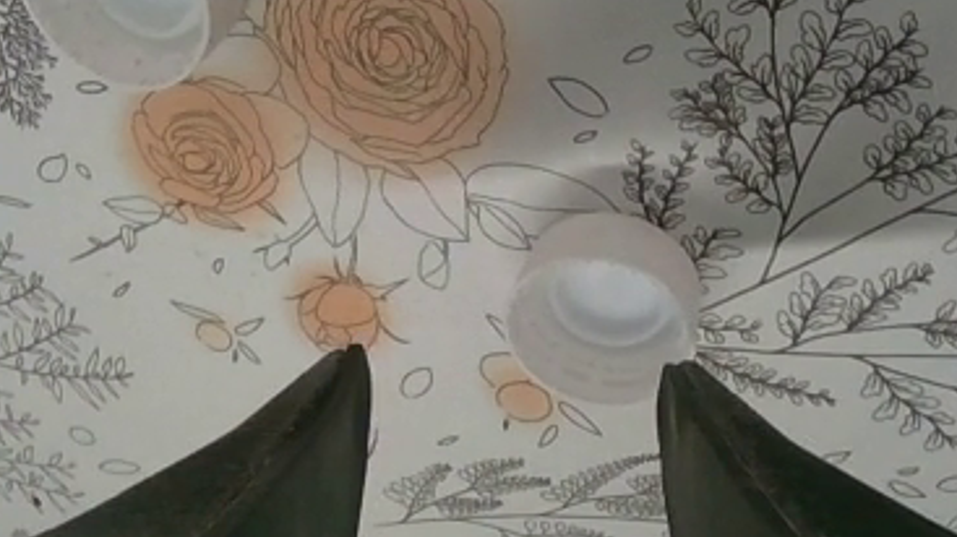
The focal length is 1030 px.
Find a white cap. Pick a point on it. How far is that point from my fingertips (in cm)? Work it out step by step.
Where the fingertips would meet: at (512, 375), depth ≈ 14.9 cm
White cap: at (603, 311), depth ≈ 17.0 cm
Ahead = object depth − fingertip depth = 17.0 − 14.9 = 2.1 cm
Right of the fingertips ≈ 1.5 cm
Down from the fingertips ≈ -0.8 cm
Total distance = √(ahead² + right² + down²) = √(2.1² + 1.5² + (-0.8)²) = 2.7 cm
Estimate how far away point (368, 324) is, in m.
0.193
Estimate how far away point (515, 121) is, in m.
0.160
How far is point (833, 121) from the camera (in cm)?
14.8
